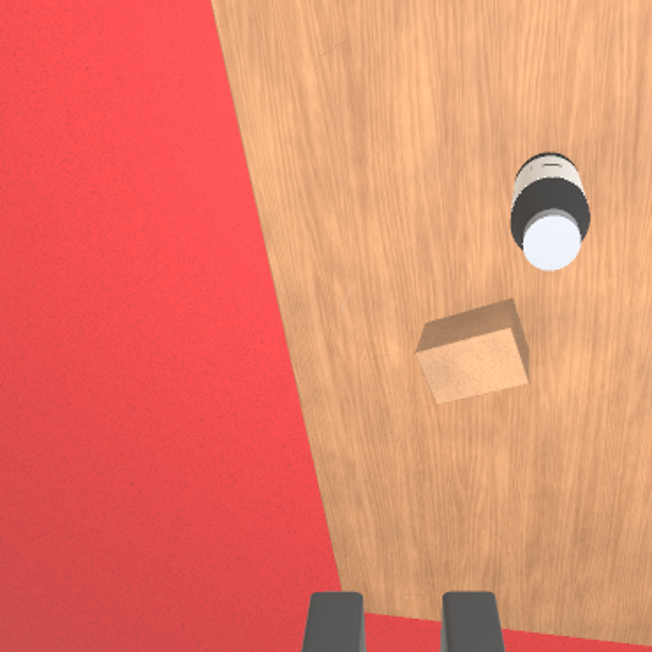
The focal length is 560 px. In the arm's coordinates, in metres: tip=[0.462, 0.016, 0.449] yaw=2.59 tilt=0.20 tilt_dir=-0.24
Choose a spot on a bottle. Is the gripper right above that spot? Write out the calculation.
Bottle: at (548, 210)
Spot straight below the gripper: (496, 189)
Offset right in the image: about 0.033 m
Offset up in the image: about 0.019 m (measured in the arm's xy plane; from this camera angle, the point appears below the landing spot)
Image right, in the arm's axes = (cos(yaw), sin(yaw)) = (cos(2.59), sin(2.59)) = (-0.852, 0.524)
Image up, in the arm's axes = (-sin(yaw), cos(yaw)) = (-0.524, -0.852)
Move = offset right * image right + offset up * image up = 0.033 * (-0.852, 0.524) + 0.019 * (-0.524, -0.852) = (-0.038, 0.001) m
Target = tip + move = (0.462, 0.016) + (-0.038, 0.001) = (0.424, 0.017) m
Length of the move = sqrt((-0.038)^2 + 0.001^2) = 0.038 m
Lined up (within 0.02 m)? 0.038 >= 0.02, so no
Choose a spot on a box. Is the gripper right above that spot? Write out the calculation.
Box: at (474, 353)
Spot straight below the gripper: (496, 189)
Offset right in the image: about -0.003 m
Offset up in the image: about -0.109 m
Image right, in the arm's axes = (cos(yaw), sin(yaw)) = (cos(2.59), sin(2.59)) = (-0.852, 0.524)
Image up, in the arm's axes = (-sin(yaw), cos(yaw)) = (-0.524, -0.852)
Move = offset right * image right + offset up * image up = -0.003 * (-0.852, 0.524) + (-0.109) * (-0.524, -0.852) = (0.060, 0.091) m
Target = tip + move = (0.462, 0.016) + (0.060, 0.091) = (0.522, 0.107) m
Length of the move = sqrt(0.060^2 + 0.091^2) = 0.109 m
Lined up (within 0.02 m)? 0.109 >= 0.02, so no
